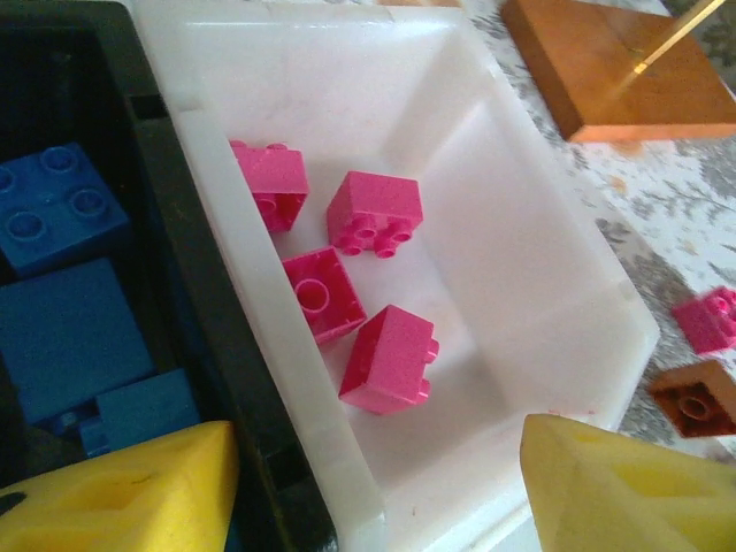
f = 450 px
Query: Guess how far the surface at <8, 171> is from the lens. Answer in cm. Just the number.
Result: 12.8
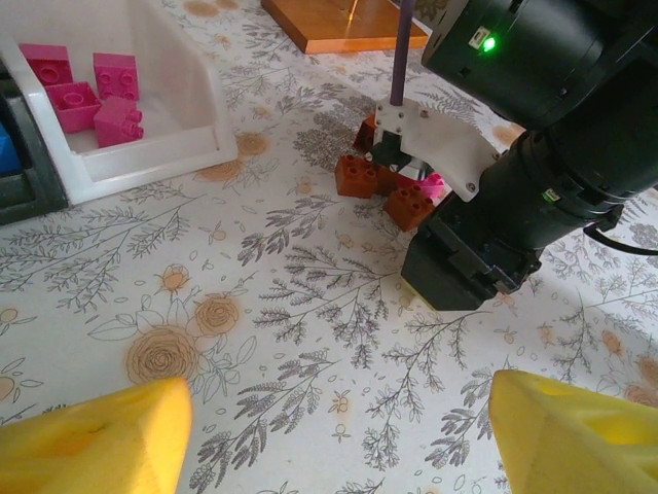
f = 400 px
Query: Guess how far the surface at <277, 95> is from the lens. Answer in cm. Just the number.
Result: 42.2
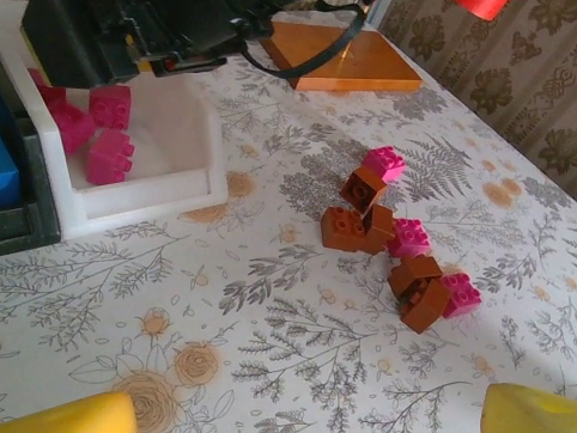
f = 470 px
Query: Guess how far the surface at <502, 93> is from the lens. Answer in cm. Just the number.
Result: 70.8
